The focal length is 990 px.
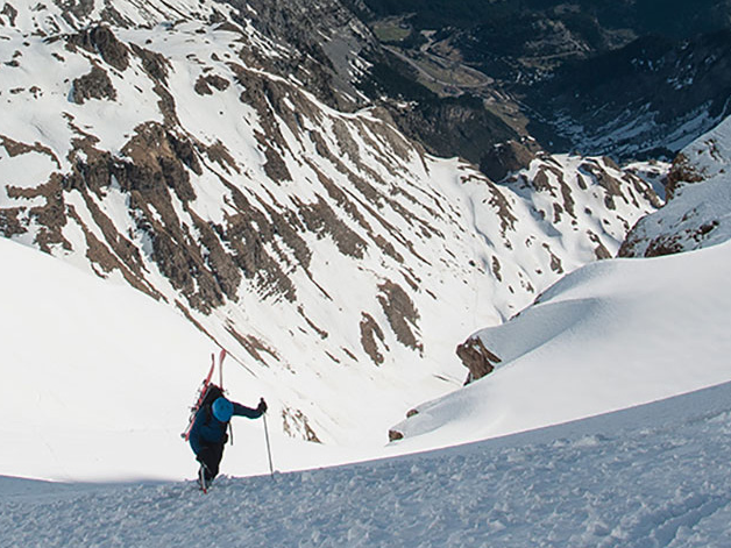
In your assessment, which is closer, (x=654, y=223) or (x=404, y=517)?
(x=404, y=517)

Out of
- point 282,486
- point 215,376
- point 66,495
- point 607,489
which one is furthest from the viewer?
point 215,376

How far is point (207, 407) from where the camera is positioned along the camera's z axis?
40.7 ft

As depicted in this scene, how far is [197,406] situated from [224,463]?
417 inches

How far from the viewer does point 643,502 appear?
322 inches

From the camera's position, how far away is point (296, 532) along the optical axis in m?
9.49

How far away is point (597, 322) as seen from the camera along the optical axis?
94.7 ft

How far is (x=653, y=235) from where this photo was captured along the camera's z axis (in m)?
34.7

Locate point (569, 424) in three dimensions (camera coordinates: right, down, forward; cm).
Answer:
(292, 217, 1466)

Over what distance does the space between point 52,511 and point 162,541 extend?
9.74 ft

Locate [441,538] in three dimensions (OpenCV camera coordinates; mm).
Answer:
(623, 2221, 8420)

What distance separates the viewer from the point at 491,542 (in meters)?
7.99

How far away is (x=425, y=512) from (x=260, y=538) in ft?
5.33

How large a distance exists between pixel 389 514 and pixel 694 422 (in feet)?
11.5

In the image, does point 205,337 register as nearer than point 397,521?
No

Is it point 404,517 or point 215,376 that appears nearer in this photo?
point 404,517

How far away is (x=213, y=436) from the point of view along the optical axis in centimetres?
1239

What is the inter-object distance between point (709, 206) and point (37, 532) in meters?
27.7

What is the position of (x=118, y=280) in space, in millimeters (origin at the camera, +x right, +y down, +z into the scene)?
(-19907, 557, 77878)

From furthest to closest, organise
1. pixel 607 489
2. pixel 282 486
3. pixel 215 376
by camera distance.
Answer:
1. pixel 215 376
2. pixel 282 486
3. pixel 607 489

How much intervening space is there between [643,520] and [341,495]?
3.69 m

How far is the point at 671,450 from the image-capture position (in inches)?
377

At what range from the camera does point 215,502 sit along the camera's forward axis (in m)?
11.5
